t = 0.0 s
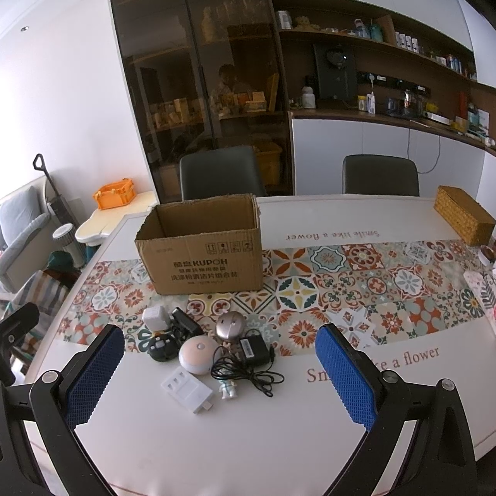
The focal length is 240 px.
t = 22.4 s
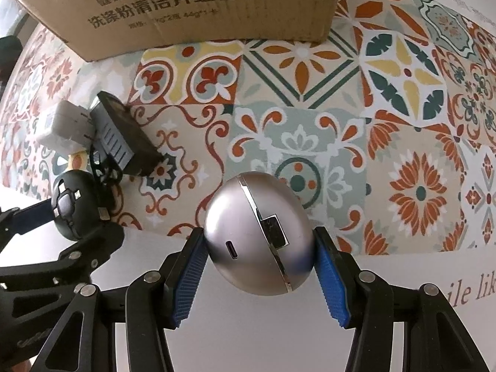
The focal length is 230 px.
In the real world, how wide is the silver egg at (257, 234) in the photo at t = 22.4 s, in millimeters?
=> 51 millimeters.
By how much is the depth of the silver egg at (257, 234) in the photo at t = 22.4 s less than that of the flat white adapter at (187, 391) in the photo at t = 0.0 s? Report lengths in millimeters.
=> 229 millimeters.
